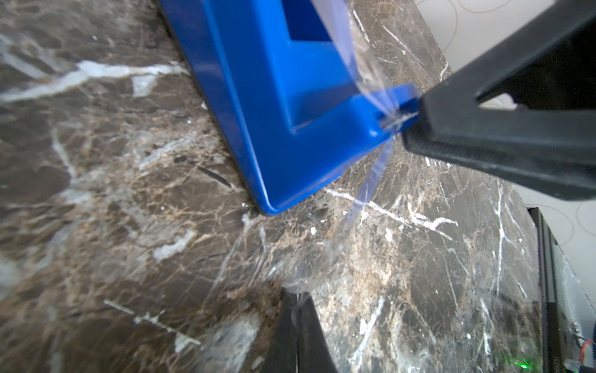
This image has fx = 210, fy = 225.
Which one is more distant from the lens: the spot at pixel [532, 256] or the spot at pixel [430, 135]? -> Seen from the camera, of the spot at pixel [532, 256] and the spot at pixel [430, 135] the further one is the spot at pixel [532, 256].
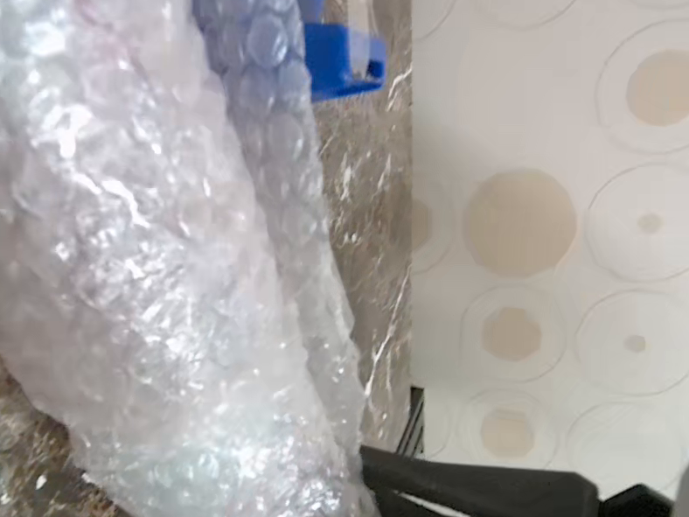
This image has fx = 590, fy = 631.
Which one is more distant from the lens: the spot at pixel [583, 393] or the spot at pixel [315, 71]? -> Seen from the camera, of the spot at pixel [583, 393] and the spot at pixel [315, 71] the further one is the spot at pixel [583, 393].
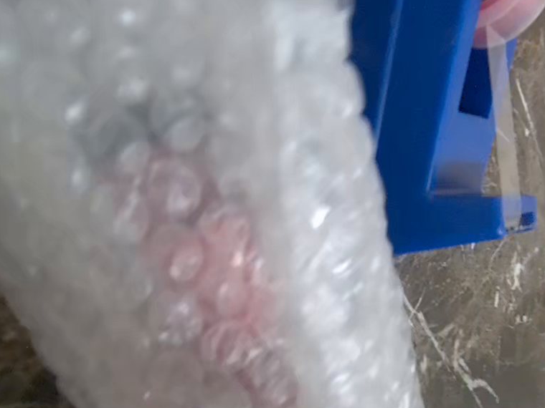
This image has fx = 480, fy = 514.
Which one is more distant from the lens: the spot at pixel [431, 358] or the spot at pixel [408, 144]? -> Seen from the camera, of the spot at pixel [431, 358] and the spot at pixel [408, 144] the further one is the spot at pixel [431, 358].
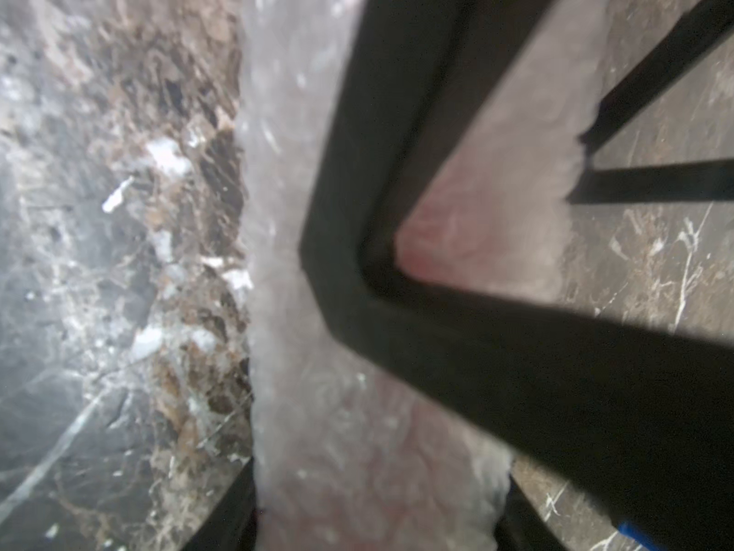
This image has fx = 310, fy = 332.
Which one is more distant from the lens: the spot at pixel [606, 247] or the spot at pixel [191, 372]? -> Seen from the camera, of the spot at pixel [606, 247] and the spot at pixel [191, 372] the further one is the spot at pixel [606, 247].
